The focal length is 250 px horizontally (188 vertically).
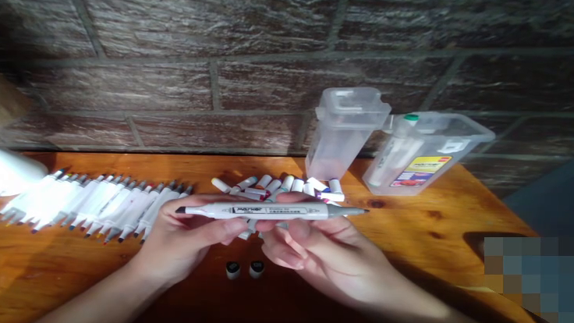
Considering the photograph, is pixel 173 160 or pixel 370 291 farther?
pixel 173 160

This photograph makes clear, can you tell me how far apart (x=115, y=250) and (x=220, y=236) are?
209 mm

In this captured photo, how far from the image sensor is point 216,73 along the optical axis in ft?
1.132

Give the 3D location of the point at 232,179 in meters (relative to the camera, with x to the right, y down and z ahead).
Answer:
(-0.089, 0.040, 0.407)

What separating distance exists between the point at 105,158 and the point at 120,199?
0.153m

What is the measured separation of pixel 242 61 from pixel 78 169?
36.9 centimetres

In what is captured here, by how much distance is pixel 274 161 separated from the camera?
0.462 metres

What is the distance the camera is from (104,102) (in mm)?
350

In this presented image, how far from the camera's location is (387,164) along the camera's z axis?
403 millimetres

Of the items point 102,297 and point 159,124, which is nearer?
point 102,297

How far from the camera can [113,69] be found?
31.3 centimetres

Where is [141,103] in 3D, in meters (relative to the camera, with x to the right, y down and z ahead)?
(-0.234, -0.129, 0.363)

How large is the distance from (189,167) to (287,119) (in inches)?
7.94

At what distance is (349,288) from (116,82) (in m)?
0.430

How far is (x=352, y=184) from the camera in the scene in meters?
0.436

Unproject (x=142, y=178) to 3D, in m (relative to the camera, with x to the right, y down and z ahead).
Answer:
(-0.241, 0.038, 0.374)

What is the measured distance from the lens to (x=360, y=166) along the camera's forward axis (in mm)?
509

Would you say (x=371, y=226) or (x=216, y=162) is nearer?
(x=371, y=226)

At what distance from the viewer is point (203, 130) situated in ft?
1.398

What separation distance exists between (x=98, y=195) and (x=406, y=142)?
440 millimetres

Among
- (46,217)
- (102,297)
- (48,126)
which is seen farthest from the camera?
(48,126)

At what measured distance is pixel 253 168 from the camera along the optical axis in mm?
439

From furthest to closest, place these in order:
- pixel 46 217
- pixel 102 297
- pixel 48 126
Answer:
pixel 48 126, pixel 46 217, pixel 102 297
